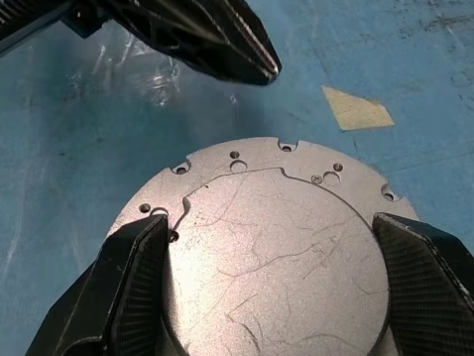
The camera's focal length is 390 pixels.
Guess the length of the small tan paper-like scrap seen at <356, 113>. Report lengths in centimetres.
About 2.9 centimeters.

